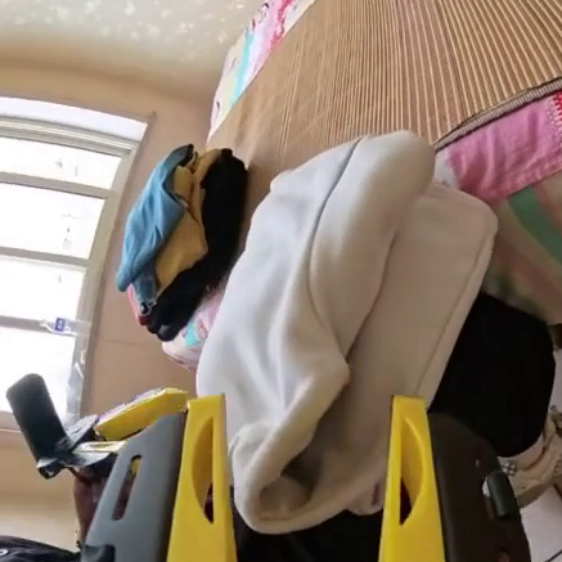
<question>What's the distance to pixel (59, 284) from the camera position, in cm?</question>
<answer>177.0</answer>
<question>what is distance of pixel (4, 521) to the camera
I need it in cm.</question>
<answer>98.5</answer>
<question>What is the depth value of pixel (149, 378), in cm?</question>
<answer>167.0</answer>
<question>Check the photo: how much farther is pixel (108, 147) than pixel (512, 413), in cm?</question>
<answer>175.0</answer>
